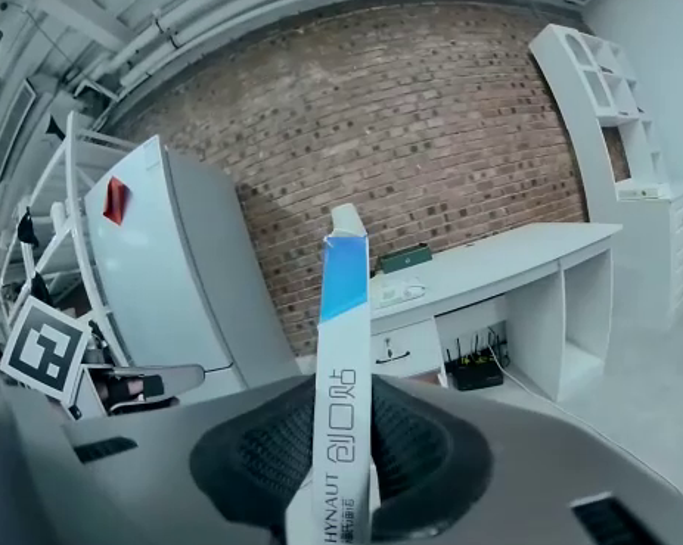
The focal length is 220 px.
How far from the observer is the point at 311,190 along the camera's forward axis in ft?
4.11

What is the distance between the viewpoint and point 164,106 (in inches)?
47.67

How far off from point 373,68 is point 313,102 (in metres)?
0.46

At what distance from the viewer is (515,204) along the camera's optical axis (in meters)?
1.19

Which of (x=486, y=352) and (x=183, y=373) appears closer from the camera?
(x=183, y=373)

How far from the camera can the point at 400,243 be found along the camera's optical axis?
4.173 feet

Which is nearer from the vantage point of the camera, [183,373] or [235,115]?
[183,373]

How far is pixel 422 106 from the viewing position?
113.5cm

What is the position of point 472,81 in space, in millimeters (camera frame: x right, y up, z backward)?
(881, 1274, -1077)

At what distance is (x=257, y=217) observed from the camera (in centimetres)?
129.0

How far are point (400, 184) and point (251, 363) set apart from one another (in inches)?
47.47

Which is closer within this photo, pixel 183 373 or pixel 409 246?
pixel 183 373

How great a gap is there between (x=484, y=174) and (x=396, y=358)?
4.026ft

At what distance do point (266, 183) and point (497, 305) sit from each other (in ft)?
5.14

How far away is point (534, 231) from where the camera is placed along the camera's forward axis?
3.263 feet

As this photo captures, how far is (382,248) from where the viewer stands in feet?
4.20

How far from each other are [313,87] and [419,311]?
143.1cm

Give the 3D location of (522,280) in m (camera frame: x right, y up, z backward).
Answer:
(0.658, -0.034, -0.681)

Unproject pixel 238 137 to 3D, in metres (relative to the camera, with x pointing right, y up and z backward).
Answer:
(-0.665, 0.862, -1.222)

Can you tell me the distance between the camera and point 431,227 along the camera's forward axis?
1.25m

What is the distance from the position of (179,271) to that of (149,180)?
1.190 feet
